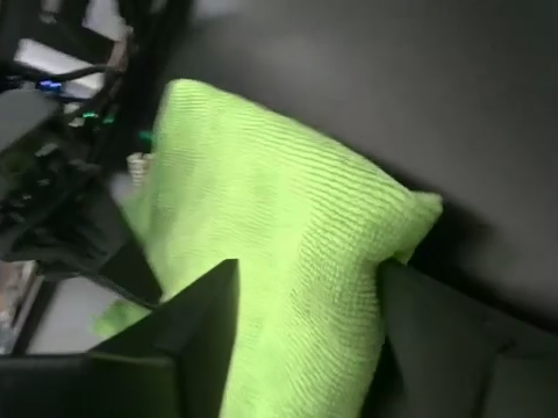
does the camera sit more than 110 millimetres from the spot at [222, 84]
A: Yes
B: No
A: Yes
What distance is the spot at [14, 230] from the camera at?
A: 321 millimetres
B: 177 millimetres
B: 177 millimetres
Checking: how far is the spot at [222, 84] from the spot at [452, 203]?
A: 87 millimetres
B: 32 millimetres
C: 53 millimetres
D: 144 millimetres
D: 144 millimetres
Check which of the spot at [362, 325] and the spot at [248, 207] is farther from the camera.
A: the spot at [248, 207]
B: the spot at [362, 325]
A: the spot at [248, 207]
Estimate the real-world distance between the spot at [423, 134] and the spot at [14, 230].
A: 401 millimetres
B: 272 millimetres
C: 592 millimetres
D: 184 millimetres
D: 184 millimetres
